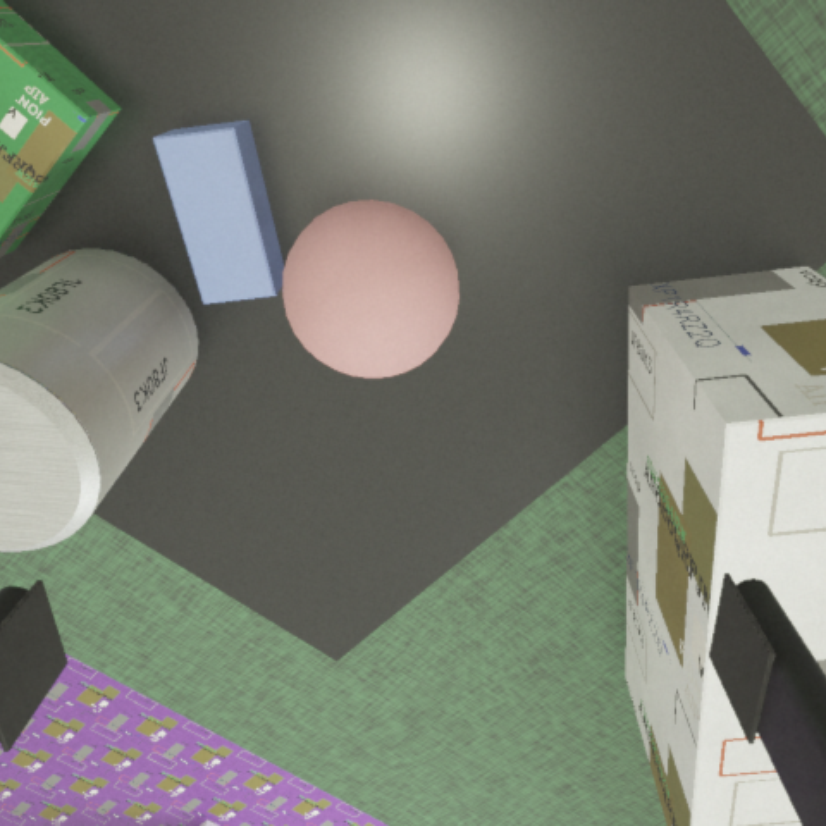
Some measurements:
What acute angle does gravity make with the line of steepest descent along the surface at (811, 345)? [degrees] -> 0 deg
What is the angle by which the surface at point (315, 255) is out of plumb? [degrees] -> 38 deg
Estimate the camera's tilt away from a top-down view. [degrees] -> 29 deg
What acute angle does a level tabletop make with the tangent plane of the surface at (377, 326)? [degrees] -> 9 deg
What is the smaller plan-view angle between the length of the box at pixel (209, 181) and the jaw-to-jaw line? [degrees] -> 84 deg
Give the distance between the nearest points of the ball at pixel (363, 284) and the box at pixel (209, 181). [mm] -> 8 mm
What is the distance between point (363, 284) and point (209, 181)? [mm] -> 76 mm
